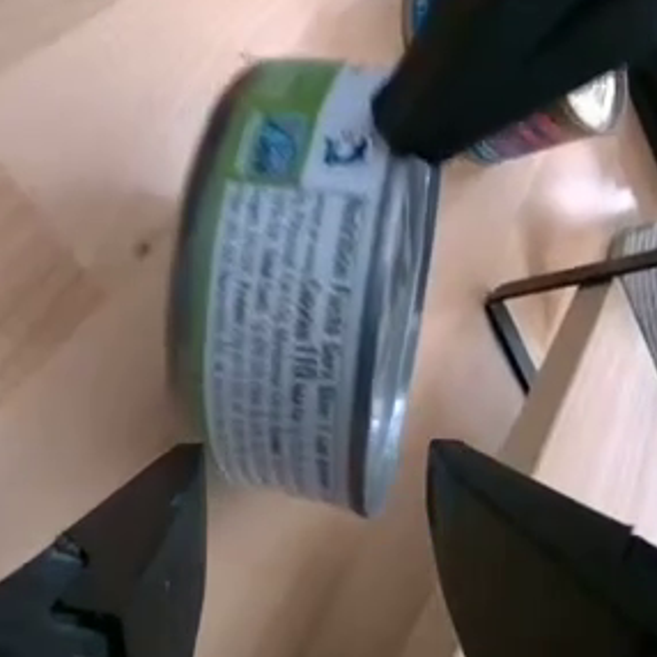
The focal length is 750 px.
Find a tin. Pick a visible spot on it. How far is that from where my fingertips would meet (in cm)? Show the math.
Where the fingertips would meet: at (308, 478), depth ≈ 10.9 cm
Tin: at (306, 205), depth ≈ 11.6 cm
Ahead = object depth - fingertip depth = 11.6 - 10.9 = 0.7 cm
Right of the fingertips ≈ 0.0 cm
Down from the fingertips ≈ -4.1 cm
Distance = sqrt(ahead^2 + right^2 + down^2) = sqrt(0.7^2 + 0.0^2 + (-4.1)^2) = 4.2 cm
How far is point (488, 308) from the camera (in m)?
0.270
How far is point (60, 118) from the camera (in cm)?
15.6
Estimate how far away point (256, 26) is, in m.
0.203
